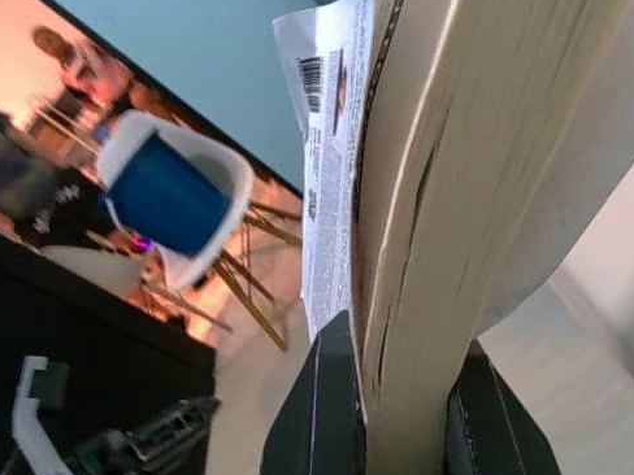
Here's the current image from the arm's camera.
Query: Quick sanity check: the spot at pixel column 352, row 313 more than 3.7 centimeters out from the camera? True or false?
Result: true
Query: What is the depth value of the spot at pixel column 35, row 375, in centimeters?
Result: 37.5 centimeters
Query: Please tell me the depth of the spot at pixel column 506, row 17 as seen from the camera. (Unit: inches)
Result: 2.3 inches
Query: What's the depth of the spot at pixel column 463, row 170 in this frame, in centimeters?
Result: 6.1 centimeters
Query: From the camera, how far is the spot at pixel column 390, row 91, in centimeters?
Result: 6.5 centimeters
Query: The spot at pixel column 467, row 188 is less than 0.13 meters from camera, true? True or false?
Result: true
